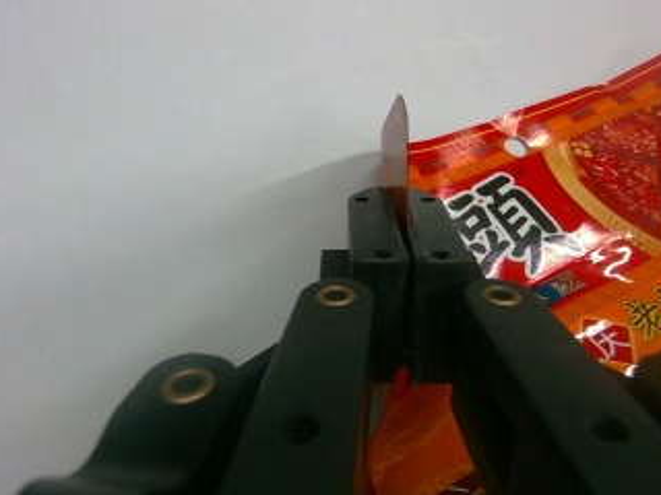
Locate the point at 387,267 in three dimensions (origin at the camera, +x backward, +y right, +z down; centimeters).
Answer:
(-8.0, 1.0, 0.4)

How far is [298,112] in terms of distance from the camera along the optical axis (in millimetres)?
131

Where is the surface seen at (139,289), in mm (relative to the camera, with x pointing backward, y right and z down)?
(-99, -41, 9)

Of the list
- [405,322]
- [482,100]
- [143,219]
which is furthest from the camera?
[482,100]

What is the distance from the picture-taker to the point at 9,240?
10.1 cm

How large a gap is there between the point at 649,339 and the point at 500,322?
6.2 centimetres

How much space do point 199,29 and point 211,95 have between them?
2.9cm

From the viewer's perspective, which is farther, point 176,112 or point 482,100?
point 482,100

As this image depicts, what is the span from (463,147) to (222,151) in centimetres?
7.1

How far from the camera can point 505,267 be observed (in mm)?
107

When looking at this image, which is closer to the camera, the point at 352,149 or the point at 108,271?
the point at 108,271

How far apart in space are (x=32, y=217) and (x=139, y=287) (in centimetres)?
3.0

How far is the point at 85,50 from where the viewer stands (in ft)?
0.43

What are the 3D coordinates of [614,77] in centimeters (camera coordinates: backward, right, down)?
(-16.4, 10.9, -6.6)

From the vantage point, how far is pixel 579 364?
59 mm

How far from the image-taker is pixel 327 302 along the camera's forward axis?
7.5 cm

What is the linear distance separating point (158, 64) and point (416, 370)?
111 mm

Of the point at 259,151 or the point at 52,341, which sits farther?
the point at 259,151

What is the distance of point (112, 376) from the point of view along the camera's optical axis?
90mm

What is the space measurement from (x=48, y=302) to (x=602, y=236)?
143mm

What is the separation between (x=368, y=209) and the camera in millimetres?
99

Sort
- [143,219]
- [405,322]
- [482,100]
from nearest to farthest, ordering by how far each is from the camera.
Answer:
[405,322] → [143,219] → [482,100]

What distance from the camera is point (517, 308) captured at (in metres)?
0.07
